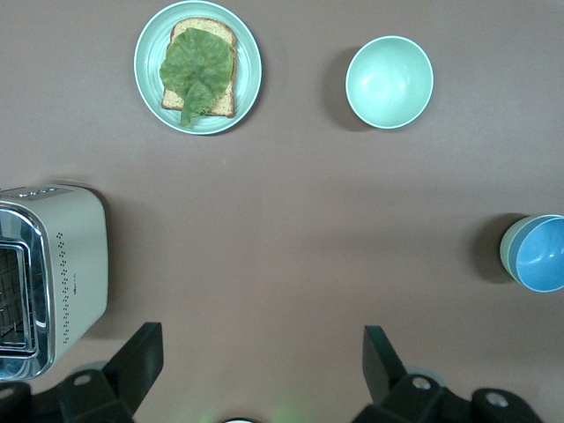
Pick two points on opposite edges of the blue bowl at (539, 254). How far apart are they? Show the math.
Physical size ≈ 12.5 cm
Edge pixels: (531, 217), (531, 289)
Size in pixels = 289 − 217 = 72 px
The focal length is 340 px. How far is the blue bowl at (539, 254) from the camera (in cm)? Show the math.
Depth = focal length × physical size ÷ size in pixels = 340 × 12.5 ÷ 72 = 59.0 cm
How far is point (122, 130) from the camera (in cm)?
57.4
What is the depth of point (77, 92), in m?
0.559
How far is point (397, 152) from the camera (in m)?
0.594
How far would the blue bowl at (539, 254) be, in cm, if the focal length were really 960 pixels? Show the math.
Depth = focal length × physical size ÷ size in pixels = 960 × 12.5 ÷ 72 = 166.7 cm
